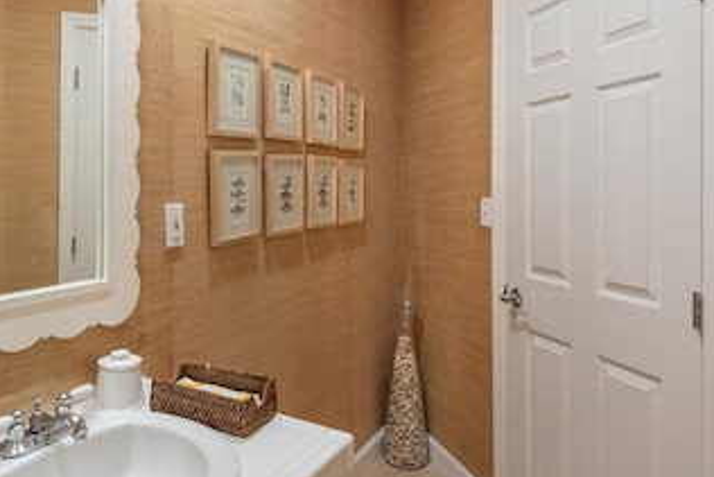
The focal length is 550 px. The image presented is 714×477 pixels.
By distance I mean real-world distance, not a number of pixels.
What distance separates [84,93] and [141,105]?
0.54 feet

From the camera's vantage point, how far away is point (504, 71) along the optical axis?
2.11 metres

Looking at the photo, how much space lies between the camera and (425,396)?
278 cm

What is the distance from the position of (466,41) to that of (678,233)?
1163 millimetres

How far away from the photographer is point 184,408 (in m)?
1.11

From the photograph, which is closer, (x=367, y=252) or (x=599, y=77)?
(x=599, y=77)

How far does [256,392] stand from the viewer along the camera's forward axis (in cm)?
116

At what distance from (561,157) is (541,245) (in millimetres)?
299

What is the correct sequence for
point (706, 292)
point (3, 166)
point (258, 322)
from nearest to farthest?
point (3, 166) < point (706, 292) < point (258, 322)

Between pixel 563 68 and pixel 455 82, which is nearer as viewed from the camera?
pixel 563 68

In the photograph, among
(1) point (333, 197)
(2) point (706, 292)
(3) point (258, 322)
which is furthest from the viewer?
(1) point (333, 197)

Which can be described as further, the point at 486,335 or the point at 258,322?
the point at 486,335

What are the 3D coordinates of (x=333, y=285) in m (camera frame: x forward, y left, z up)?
(2.20, 0.12, -0.17)

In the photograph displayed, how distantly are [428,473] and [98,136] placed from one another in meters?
2.16

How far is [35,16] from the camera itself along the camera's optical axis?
975 millimetres

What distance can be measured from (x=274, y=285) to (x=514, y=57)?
1.17 m

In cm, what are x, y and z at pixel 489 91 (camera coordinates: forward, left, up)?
(220, -47, 57)

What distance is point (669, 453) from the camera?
1617 mm

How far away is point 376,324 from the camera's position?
260 cm

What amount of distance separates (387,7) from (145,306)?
6.44 feet

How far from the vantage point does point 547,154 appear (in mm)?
1951

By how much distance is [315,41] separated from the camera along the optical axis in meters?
2.02

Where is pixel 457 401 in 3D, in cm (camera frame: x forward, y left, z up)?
(255, -38, -67)
